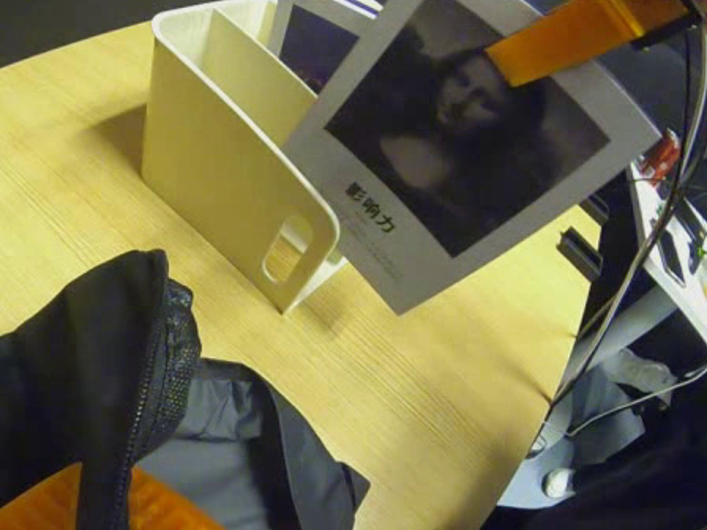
The spot at (261, 349) lies at roughly 41.7 cm from the camera.
In the depth comparison of the spot at (452, 309) and the spot at (480, 448), the closer one is the spot at (480, 448).
Looking through the camera, the spot at (84, 485) is about 10.1 cm away.
